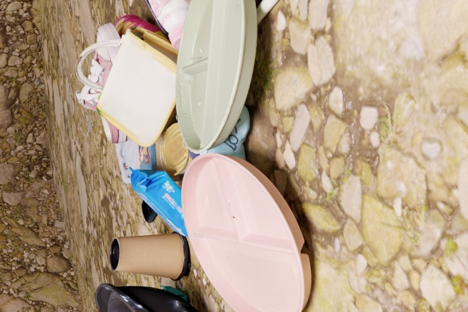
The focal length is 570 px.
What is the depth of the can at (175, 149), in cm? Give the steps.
Opposite edges: (165, 130), (182, 173)
True span across the line of sight ≈ 7.3 cm
Apparent span = sqrt((182 - 165)^2 + (173 - 130)^2) = 46 px
Depth = focal length * true span / apparent span = 570 * 7.3 / 46 = 90.5 cm
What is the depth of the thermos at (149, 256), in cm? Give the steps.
Opposite edges: (109, 257), (190, 257)
True span across the line of sight ≈ 14.9 cm
Apparent span = 190 - 109 = 81 px
Depth = focal length * true span / apparent span = 570 * 14.9 / 81 = 104.9 cm
